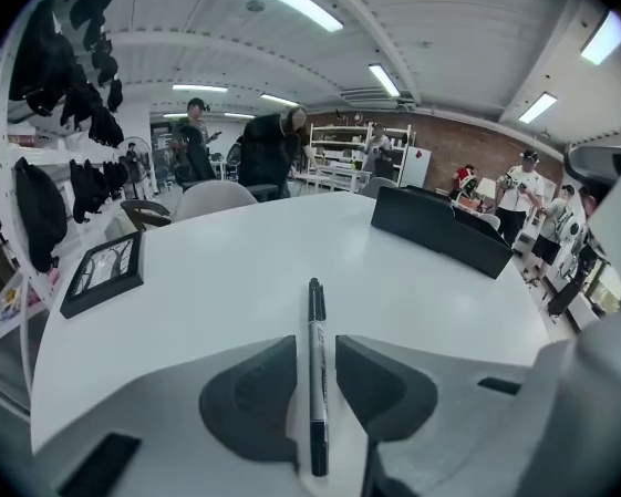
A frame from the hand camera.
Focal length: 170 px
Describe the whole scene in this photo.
A gripper's two dark-padded fingers reach over a white table in a busy workshop or office with a brick wall and ceiling strip lights. On the table are a marker-like pen, a black-framed item on the left and a black box-like object on the right. Several people are in the background, and black items hang on the left.

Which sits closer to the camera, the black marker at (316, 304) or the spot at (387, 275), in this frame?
the black marker at (316, 304)

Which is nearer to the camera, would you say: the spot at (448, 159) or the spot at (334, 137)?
the spot at (448, 159)

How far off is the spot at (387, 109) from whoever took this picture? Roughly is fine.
11 ft

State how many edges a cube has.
A cube has twelve edges.

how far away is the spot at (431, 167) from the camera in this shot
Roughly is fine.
11 ft

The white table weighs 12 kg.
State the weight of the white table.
12 kg

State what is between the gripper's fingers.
A black and white marker

